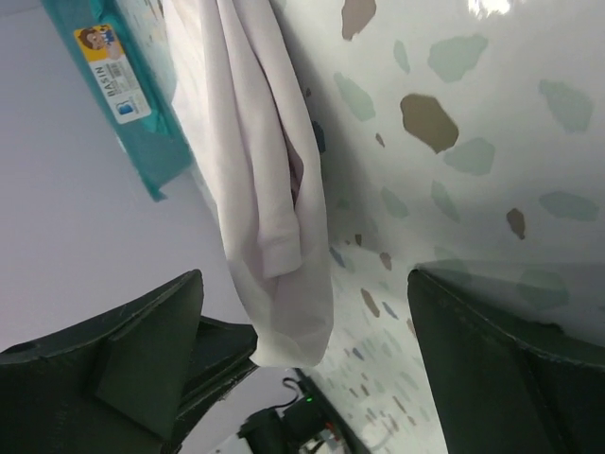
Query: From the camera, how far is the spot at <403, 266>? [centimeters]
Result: 15.5
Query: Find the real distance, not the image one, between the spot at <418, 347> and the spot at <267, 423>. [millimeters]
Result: 494
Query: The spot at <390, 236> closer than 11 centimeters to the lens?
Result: no
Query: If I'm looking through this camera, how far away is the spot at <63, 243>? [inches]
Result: 27.9
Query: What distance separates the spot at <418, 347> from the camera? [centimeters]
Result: 18.3
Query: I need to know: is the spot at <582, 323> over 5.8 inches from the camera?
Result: no
